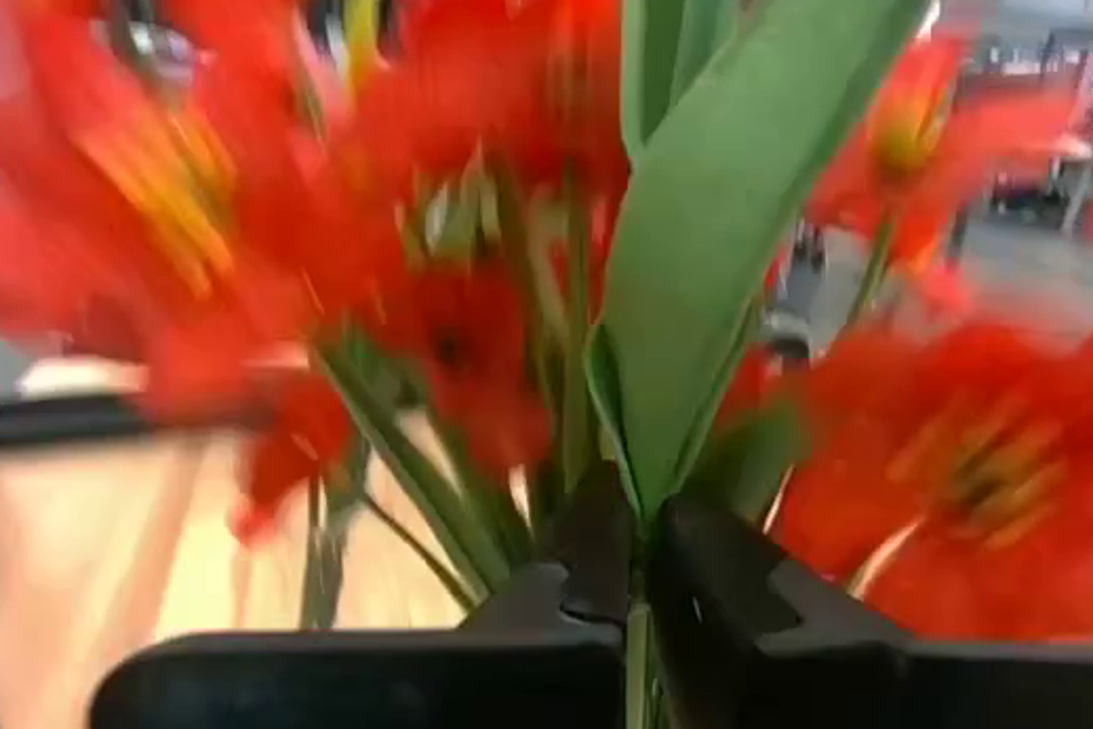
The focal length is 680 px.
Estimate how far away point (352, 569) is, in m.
0.440
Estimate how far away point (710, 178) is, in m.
0.085
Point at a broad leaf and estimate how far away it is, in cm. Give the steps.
Location: (752, 131)
Endpoints: (635, 174), (773, 245)
Apparent size = √((773 − 635)² + (245 − 174)²) = 155 px
Physical size ≈ 2.0 cm
Depth = focal length × physical size / apparent size = 680 × 2.0 / 155 = 8.8 cm
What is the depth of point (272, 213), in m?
0.117
